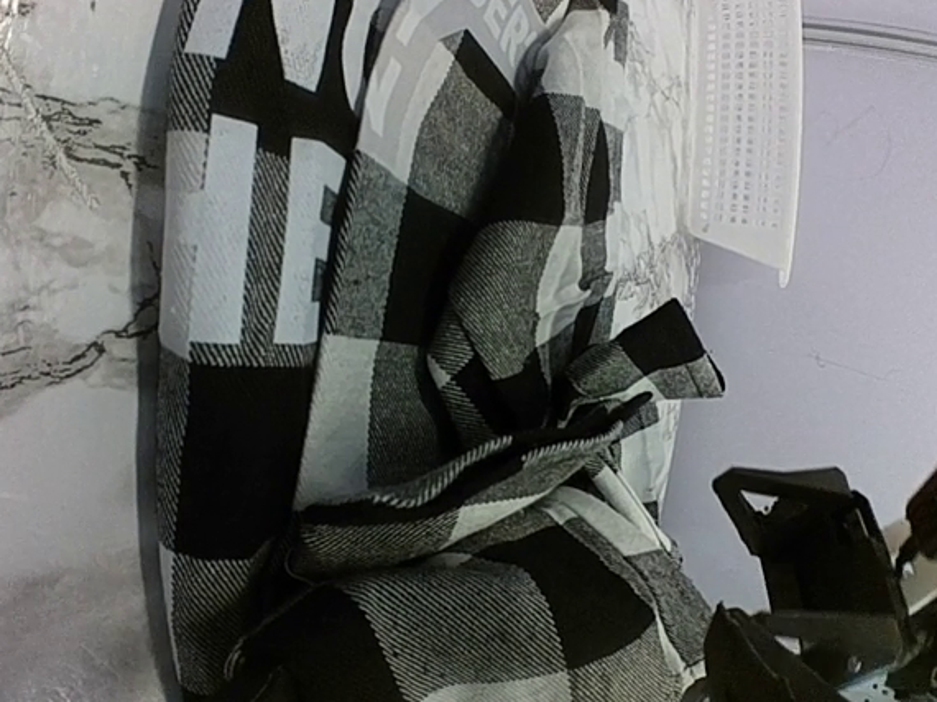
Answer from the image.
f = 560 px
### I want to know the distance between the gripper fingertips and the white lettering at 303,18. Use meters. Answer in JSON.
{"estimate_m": 0.119}

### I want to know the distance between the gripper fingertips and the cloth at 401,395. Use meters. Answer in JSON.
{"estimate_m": 0.062}

